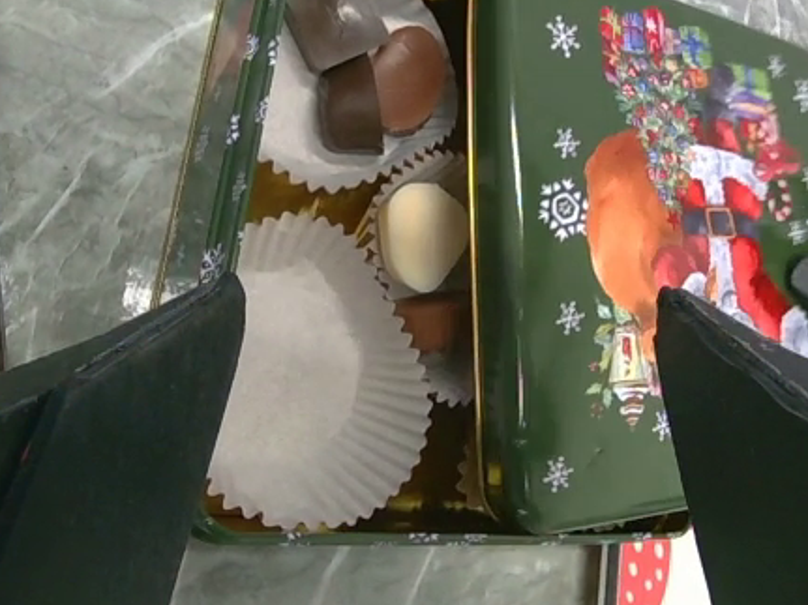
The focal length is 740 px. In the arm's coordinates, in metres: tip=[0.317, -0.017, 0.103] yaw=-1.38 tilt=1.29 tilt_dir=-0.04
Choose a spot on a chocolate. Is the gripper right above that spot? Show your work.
Chocolate: at (347, 94)
Spot straight below the gripper: (275, 343)
Error right in the image ≈ 0.007 m
Error up in the image ≈ 0.075 m
Image right, in the arm's axes = (cos(yaw), sin(yaw)) = (cos(-1.38), sin(-1.38)) = (0.190, -0.982)
Image up, in the arm's axes = (-sin(yaw), cos(yaw)) = (0.982, 0.190)
Move = error right · image right + error up · image up = 0.007 · (0.190, -0.982) + 0.075 · (0.982, 0.190) = (0.075, 0.007) m
New position = tip + move = (0.317, -0.017) + (0.075, 0.007) = (0.392, -0.010) m
Distance to move = √(0.075² + 0.007²) = 0.075 m
Lined up (within 0.02 m)? 0.075 ≥ 0.02, so no
